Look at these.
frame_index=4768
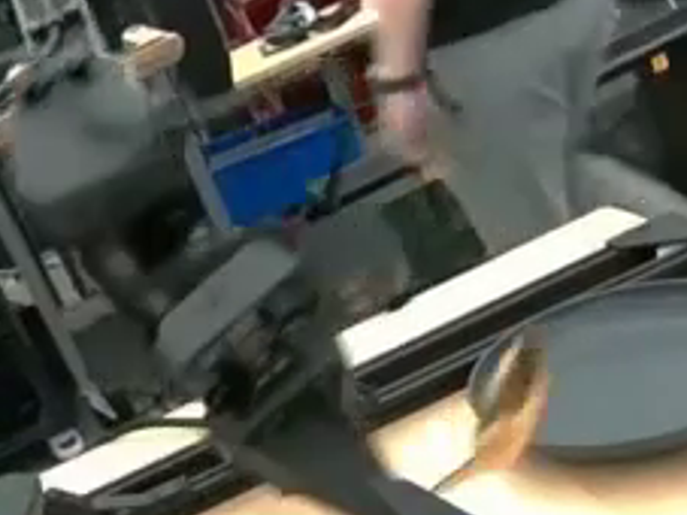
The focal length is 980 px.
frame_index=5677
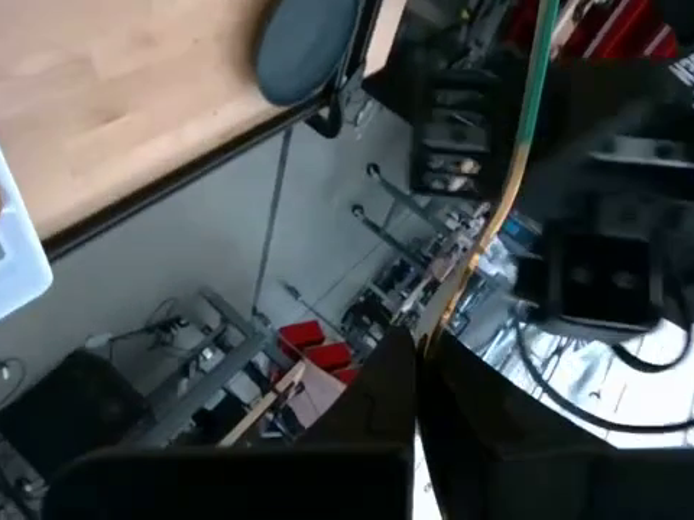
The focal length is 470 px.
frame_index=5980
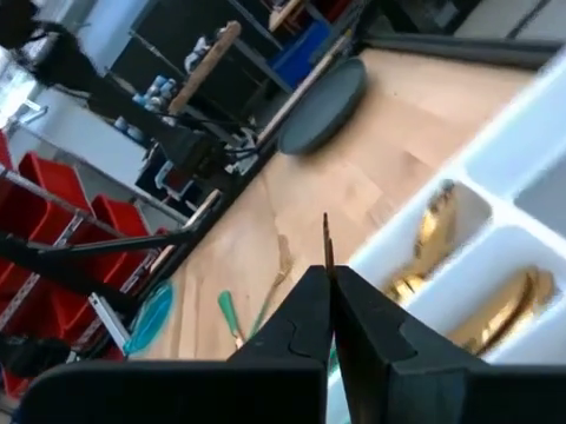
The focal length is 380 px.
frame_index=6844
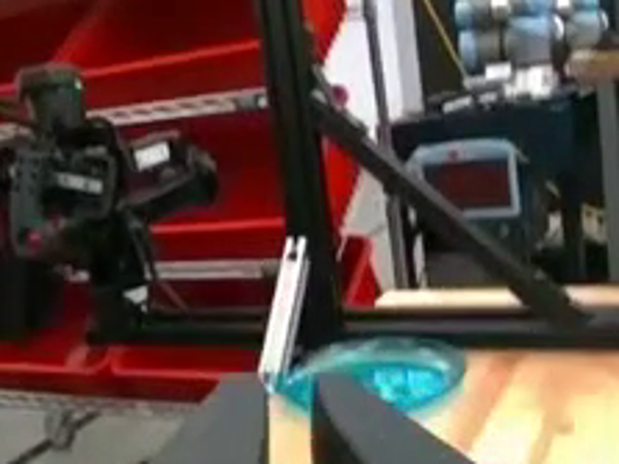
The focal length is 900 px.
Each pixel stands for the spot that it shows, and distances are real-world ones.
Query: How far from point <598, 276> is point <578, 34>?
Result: 2.6 ft
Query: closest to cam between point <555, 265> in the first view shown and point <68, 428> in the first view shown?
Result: Point <555, 265> in the first view shown
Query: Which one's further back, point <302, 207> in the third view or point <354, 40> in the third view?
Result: Point <354, 40> in the third view
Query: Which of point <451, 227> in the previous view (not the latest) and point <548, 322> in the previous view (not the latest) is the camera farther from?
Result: Point <451, 227> in the previous view (not the latest)
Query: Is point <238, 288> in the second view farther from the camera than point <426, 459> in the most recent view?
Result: Yep
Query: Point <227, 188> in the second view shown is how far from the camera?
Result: 8.0 ft
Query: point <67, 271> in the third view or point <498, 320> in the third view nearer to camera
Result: Point <498, 320> in the third view
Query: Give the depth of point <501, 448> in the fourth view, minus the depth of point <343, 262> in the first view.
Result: 0.6 ft
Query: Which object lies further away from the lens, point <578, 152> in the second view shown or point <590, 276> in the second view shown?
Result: Point <590, 276> in the second view shown
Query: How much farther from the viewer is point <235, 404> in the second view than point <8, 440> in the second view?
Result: 1.6 ft
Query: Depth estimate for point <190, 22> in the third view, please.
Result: 13.9 ft
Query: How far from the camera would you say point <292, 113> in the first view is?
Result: 11.0 ft
